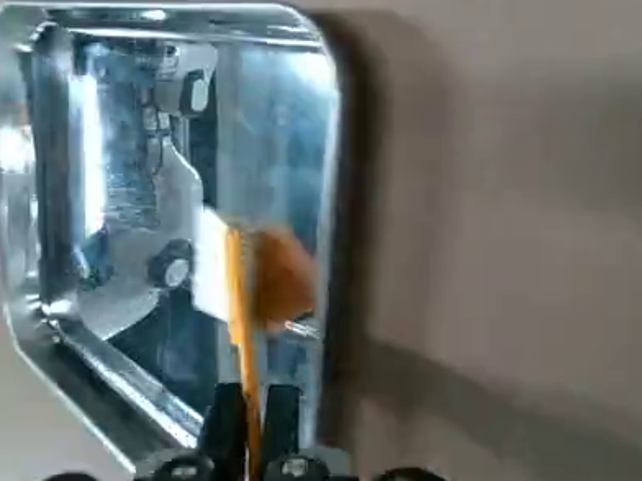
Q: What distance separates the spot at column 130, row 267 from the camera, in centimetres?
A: Somewhere near 31.1 cm.
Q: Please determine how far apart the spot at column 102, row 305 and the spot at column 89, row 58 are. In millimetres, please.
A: Estimated: 131 mm.
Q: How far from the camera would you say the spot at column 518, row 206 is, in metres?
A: Around 0.160 m.
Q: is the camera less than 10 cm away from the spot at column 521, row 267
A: No.
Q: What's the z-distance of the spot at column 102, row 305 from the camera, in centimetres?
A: 34.2 cm.
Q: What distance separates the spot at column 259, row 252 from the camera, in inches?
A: About 8.1 in.
